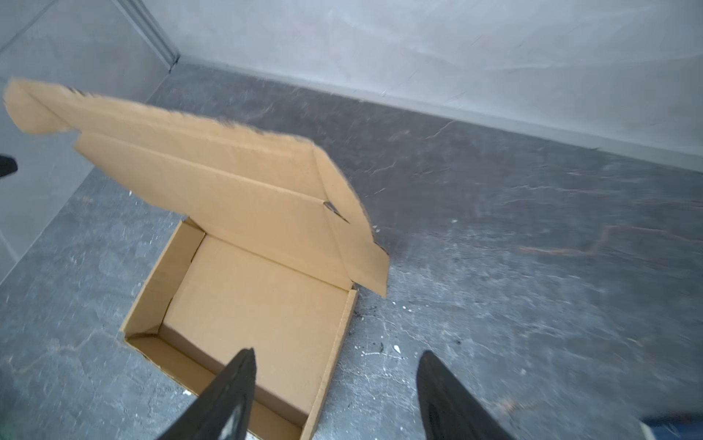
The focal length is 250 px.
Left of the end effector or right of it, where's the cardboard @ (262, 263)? Left.
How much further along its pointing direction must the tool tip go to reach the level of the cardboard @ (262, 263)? Roughly 250 millimeters.
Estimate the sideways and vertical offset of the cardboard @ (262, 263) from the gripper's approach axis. 109 millimeters left, 138 millimeters down.
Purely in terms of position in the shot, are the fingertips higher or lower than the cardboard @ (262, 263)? Lower.
